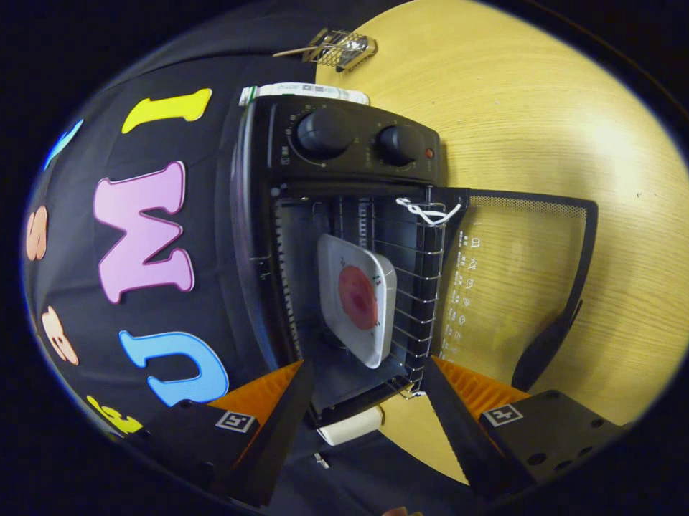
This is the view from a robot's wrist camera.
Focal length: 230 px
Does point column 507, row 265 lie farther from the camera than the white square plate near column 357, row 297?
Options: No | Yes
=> No
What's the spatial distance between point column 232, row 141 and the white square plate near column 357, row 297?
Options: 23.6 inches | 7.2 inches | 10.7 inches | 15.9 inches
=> 23.6 inches
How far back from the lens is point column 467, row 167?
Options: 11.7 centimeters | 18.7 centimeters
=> 18.7 centimeters
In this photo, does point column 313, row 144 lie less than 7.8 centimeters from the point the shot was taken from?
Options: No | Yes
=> No
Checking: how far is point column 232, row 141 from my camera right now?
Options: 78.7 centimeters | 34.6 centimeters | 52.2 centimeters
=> 52.2 centimeters
